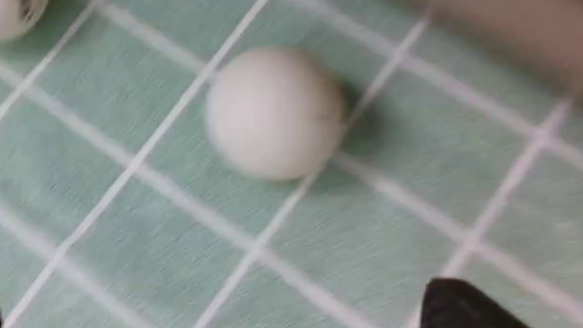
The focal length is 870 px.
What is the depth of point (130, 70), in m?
0.291
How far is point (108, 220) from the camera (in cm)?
27.3
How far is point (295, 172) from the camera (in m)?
0.259
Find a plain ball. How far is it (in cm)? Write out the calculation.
Position in the image: (277, 106)
Opposite edges: (205, 114), (347, 114)
Size in the image = 347 − 205 = 142 px
Physical size ≈ 4.2 cm
Depth = focal length × physical size / size in the image = 870 × 4.2 / 142 = 25.7 cm
